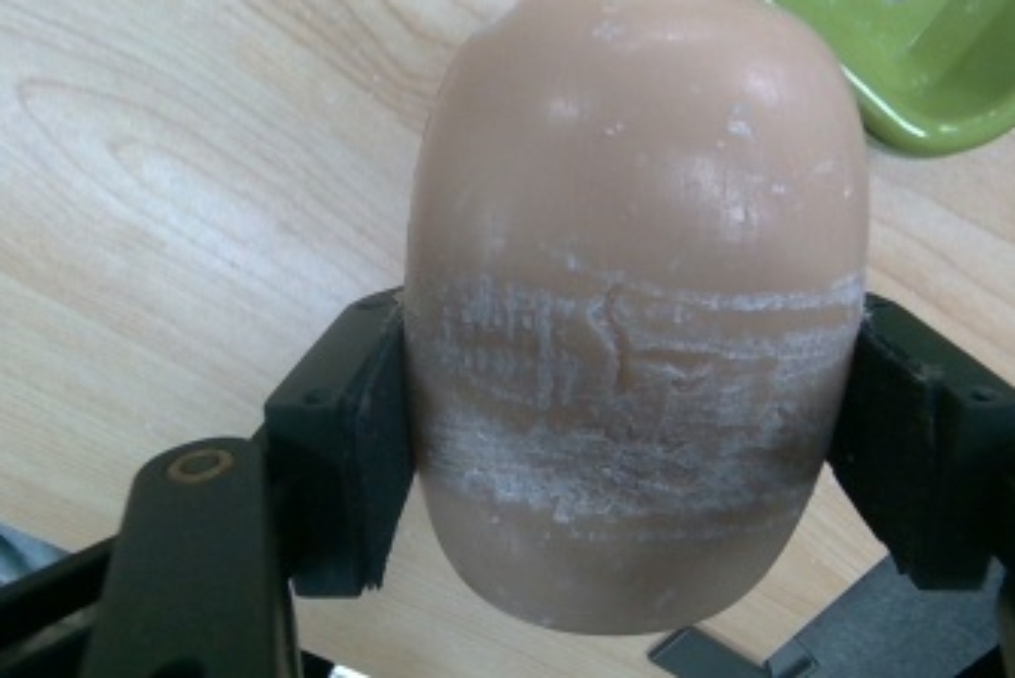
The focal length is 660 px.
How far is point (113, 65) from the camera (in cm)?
14.7
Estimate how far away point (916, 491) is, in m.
0.075
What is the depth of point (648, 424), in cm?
7.4
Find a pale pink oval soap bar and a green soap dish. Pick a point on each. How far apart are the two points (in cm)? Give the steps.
Pale pink oval soap bar: pixel (639, 208), depth: about 6.6 cm
Green soap dish: pixel (958, 28), depth: about 14.3 cm
Gap across the image: about 9.2 cm
Depth gap = 14.3 - 6.6 = 7.7 cm
Total distance = sqrt(gap across the image^2 + depth gap^2) = sqrt(9.2^2 + 7.7^2) = 12.0 cm
